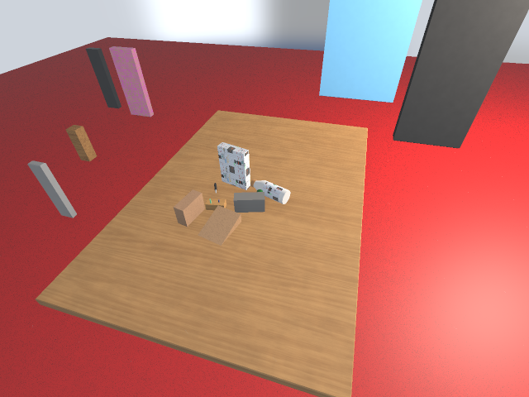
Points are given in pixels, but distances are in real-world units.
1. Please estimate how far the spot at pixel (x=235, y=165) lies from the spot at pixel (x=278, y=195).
189 millimeters.
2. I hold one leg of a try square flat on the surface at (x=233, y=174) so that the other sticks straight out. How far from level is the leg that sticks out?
0 deg.
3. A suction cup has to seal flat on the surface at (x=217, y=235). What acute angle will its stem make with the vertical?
16 deg.
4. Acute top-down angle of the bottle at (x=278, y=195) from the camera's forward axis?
54 deg.
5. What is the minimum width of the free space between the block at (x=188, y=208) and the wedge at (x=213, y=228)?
52 millimeters.
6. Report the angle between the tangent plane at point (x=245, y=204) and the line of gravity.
1 deg.
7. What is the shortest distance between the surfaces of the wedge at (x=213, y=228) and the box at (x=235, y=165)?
143 millimeters.
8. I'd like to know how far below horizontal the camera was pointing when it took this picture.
41 deg.
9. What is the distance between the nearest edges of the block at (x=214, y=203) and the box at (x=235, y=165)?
98 millimeters.
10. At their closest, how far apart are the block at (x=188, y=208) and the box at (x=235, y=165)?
151 millimeters.
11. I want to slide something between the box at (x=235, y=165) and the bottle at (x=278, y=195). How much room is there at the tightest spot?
14 millimeters.
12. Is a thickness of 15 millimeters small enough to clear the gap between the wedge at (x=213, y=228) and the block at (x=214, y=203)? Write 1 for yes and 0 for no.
0
